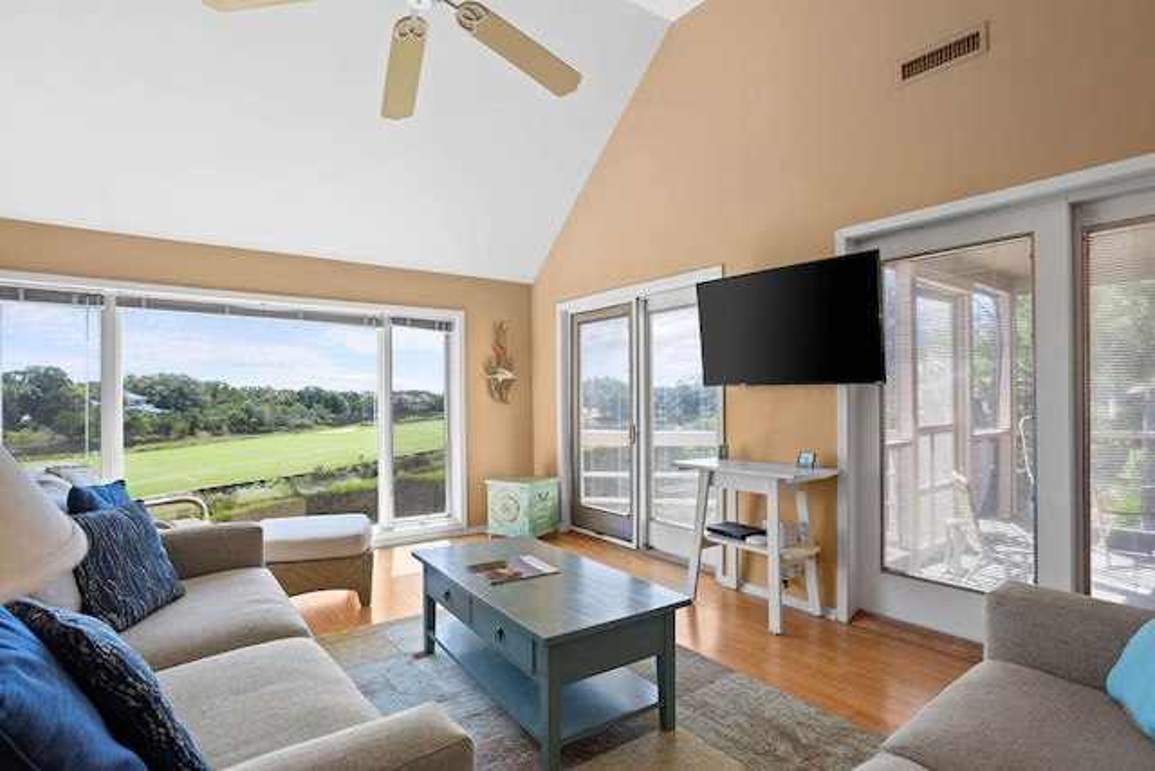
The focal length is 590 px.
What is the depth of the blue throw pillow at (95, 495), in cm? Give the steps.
Edges: (66, 501), (128, 492)
True span ≈ 24.6 cm
Span in pixels = √((128 - 66)² + (501 - 492)²) = 63 px
Depth = focal length · true span / span in pixels = 590 · 24.6 / 63 = 230.4 cm
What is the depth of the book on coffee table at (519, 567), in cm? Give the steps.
Edges: (469, 567), (559, 571)
True span ≈ 39.6 cm
Span in pixels = √((559 - 469)² + (571 - 567)²) = 90 px
Depth = focal length · true span / span in pixels = 590 · 39.6 / 90 = 259.6 cm
